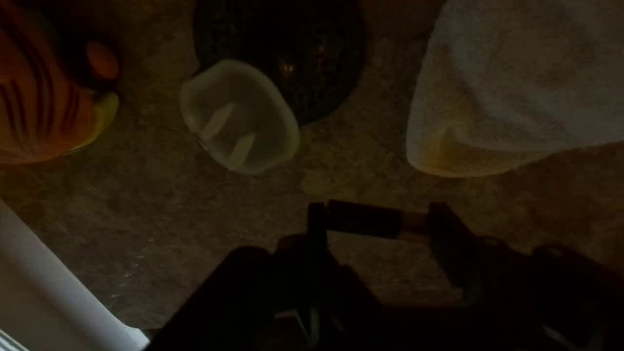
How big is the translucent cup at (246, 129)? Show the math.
True span ≈ 4.0 cm
Opposite edges: (207, 68), (271, 168)
Span in the image = sqrt((271 - 207)^2 + (168 - 68)^2) = 119 px
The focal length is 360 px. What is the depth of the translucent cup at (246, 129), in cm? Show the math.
Distance = focal length * true span / span in the image = 360 * 4.0 / 119 = 12.1 cm
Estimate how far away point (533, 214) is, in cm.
24.9
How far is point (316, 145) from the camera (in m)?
0.230
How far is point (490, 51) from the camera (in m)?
0.171
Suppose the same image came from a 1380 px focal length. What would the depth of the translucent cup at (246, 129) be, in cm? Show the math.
Distance = focal length * true span / span in the image = 1380 * 4.0 / 119 = 46.4 cm
